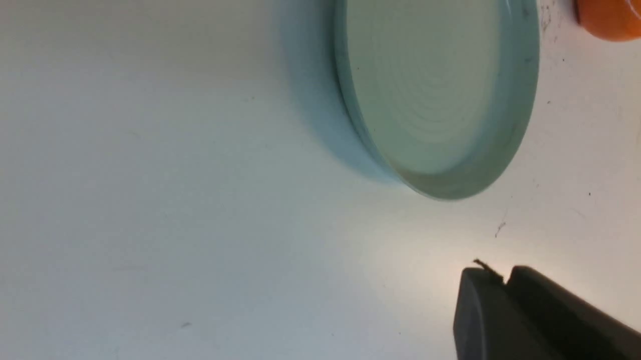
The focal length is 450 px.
Query: What's the distance from my viewpoint to pixel (297, 222)? Tell me briefly.
Result: Seen from the camera, pixel (297, 222) lies at a depth of 226 millimeters.
Query: Which is nearer to the camera, would you say: pixel (29, 33) or pixel (205, 151)? Tell me briefly.
Result: Out of pixel (29, 33) and pixel (205, 151), closest to the camera is pixel (29, 33).
Query: For the log: distance between pixel (530, 196) and pixel (381, 296)? Tell me briefly.
Result: A string stretched from pixel (530, 196) to pixel (381, 296) would measure 184 millimeters.
Query: Is it the case that pixel (381, 296) is closer to the camera than pixel (594, 300)? (yes/no)
Result: yes
Query: Find the depth of pixel (530, 196). Tell me briefly.
Result: The range from the camera to pixel (530, 196) is 378 millimeters.
